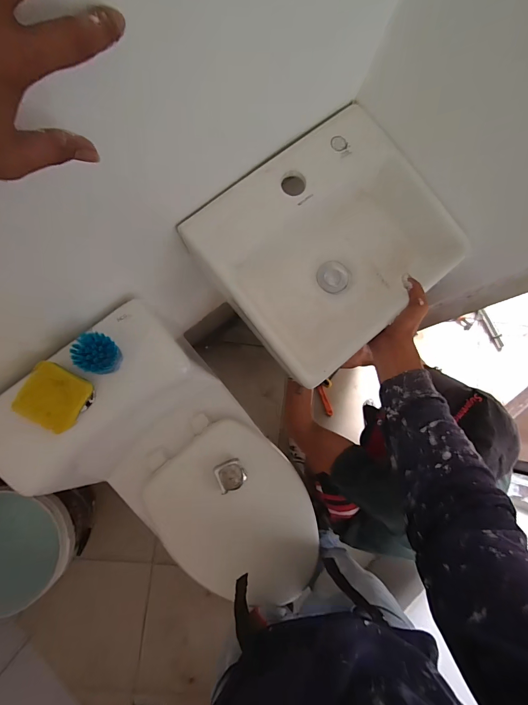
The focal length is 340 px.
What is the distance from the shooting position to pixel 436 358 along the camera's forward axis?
4.627 feet

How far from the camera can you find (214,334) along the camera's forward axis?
122.6 cm

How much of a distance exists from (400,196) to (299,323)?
25.0 cm

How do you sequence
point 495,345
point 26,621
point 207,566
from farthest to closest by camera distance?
1. point 495,345
2. point 26,621
3. point 207,566

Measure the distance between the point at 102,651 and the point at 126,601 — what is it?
0.16 m

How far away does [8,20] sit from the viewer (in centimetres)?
16.7

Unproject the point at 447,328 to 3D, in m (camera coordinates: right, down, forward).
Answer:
(0.753, -0.100, 1.411)

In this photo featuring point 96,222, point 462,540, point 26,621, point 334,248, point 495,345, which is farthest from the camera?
point 495,345

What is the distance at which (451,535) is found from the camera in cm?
31.1

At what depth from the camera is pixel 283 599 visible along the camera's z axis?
0.82m

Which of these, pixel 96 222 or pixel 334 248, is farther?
pixel 334 248

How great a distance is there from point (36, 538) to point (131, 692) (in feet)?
2.35

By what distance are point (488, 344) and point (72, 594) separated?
1.80 metres

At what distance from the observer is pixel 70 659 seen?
1.12 m

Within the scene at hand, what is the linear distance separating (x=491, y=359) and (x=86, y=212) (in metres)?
1.53

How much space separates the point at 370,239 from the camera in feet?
1.86

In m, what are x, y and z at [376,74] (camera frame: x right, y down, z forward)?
(0.203, -0.503, 0.623)

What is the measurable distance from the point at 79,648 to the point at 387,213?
156.2 cm

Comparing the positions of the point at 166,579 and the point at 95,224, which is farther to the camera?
the point at 166,579

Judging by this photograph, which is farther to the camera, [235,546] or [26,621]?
[26,621]

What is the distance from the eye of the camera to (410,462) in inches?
15.77

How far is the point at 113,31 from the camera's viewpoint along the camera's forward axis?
0.21 meters

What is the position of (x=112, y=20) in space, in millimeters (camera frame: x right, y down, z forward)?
(-91, -199, 207)
